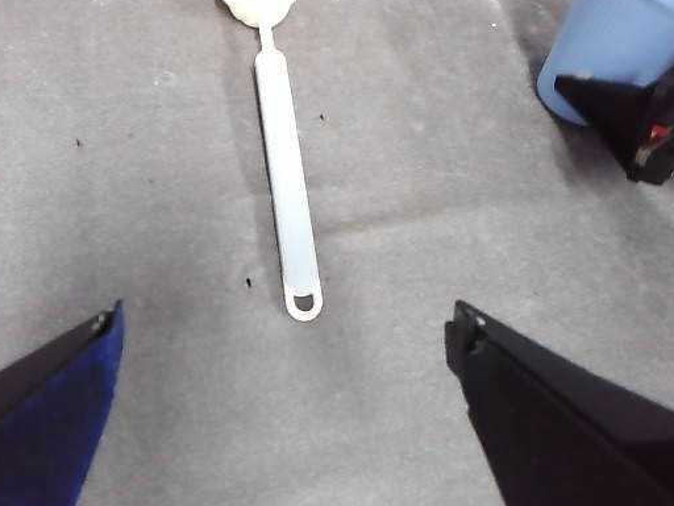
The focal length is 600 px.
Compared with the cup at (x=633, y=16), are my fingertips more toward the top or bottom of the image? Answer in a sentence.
The fingertips are closer to the bottom edge than the cup at (x=633, y=16).
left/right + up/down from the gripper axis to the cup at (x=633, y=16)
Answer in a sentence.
In the plane at right angles to the fingers, the tool must move to align with the cup at (x=633, y=16) by 7.7 inches to the right and 2.0 inches up.
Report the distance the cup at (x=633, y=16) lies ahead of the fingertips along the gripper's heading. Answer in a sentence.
Along the gripper's pointing direction, the cup at (x=633, y=16) lies ahead of the fingertips by 9.4 inches.
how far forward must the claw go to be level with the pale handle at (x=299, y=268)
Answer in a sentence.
The remaining forward travel before the fingers are even with the pale handle at (x=299, y=268) is 6.5 inches.
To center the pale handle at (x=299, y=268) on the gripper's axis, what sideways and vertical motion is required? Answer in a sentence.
Move the gripper 0.2 inches to the right and 2.7 inches down.
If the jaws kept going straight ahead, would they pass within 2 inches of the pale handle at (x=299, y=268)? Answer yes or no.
no
